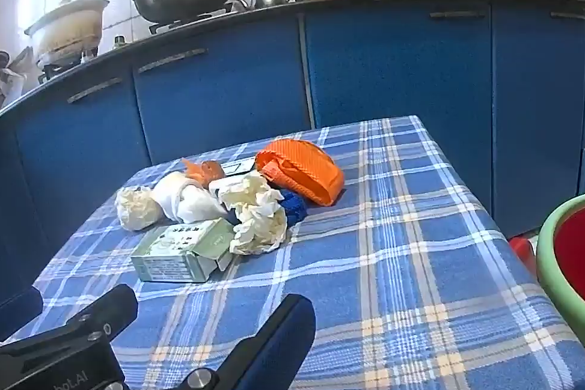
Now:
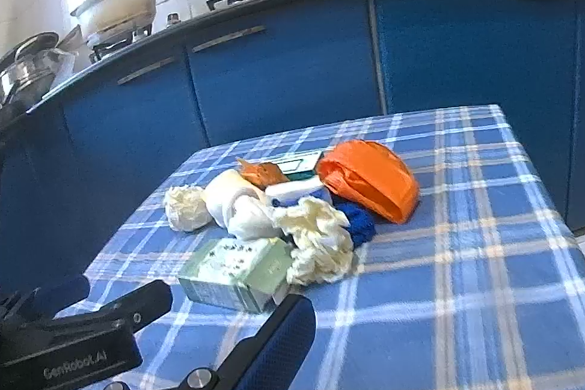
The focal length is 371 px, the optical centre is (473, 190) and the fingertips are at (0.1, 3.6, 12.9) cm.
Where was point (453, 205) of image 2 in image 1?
[374, 189]
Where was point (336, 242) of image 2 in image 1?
[272, 210]
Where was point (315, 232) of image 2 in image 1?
[255, 205]
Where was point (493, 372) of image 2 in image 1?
[410, 302]
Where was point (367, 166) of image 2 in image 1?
[298, 156]
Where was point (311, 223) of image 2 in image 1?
[251, 198]
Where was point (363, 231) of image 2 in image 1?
[296, 210]
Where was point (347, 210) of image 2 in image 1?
[282, 192]
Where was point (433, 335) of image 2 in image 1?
[358, 280]
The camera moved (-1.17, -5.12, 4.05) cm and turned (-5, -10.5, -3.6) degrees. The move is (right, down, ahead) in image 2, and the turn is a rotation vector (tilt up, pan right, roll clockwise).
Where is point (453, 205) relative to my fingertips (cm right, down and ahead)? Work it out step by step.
Same point in image 1: (374, 189)
Lens distortion: small
Without the rotation = (374, 189) rotated by (5, 10.5, 3.6) degrees = (445, 153)
Shift in y = 153 − 205 = -52 px
Pixels from centre = 153 − 190 = -37 px
Depth = (focal length × move down − pixels from centre × move ahead) / shift = (371 × (-5.12) − (-37) × 4.05) / (-52) = (-1899.52 − (-149.85)) / (-52) = -1749.67 / (-52) = 33.6 cm
Right of the camera = (x − centre x) × depth / focal length = (453 − 473) × 33.6 / 371 = -1.8 cm
Down from the camera = (y − centre y) × depth / focal length = (205 − 190) × 33.6 / 371 = 1.4 cm
From the fingertips = (right, down, depth) − fingertips = (-1.8, 1.4, 33.6) − (0.1, 3.6, 12.9) = (-1.9, -2.2, 20.7) cm
Would the fingertips close on that exact spot? no
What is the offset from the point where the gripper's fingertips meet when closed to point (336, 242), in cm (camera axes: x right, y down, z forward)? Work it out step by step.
Same point in image 1: (272, 210)
Lens distortion: large, but it mostly cancels out here
Without the rotation = (272, 210) rotated by (5, 10.5, 3.6) degrees = (353, 168)
Shift in y = 168 − 242 = -74 px
Pixels from centre = 168 − 190 = -22 px
Depth = (focal length × move down − pixels from centre × move ahead) / shift = (371 × (-5.12) − (-22) × 4.05) / (-74) = (-1899.52 − (-89.1)) / (-74) = -1810.42 / (-74) = 24.5 cm
Right of the camera ≈ -9.6 cm
Down from the camera ≈ 3.7 cm
From the fingertips = (right, down, depth) − fingertips = (-9.6, 3.7, 24.5) − (0.1, 3.6, 12.9) = (-9.7, 0.1, 11.6) cm
Would the fingertips close on that exact spot? no
